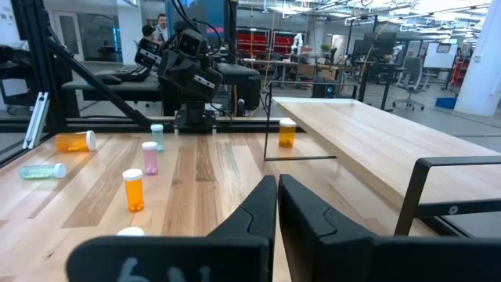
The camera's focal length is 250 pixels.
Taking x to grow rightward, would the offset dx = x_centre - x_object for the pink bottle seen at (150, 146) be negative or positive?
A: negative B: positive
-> B
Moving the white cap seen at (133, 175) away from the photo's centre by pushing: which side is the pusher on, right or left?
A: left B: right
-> B
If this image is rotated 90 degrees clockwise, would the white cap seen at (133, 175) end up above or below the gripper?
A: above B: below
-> A
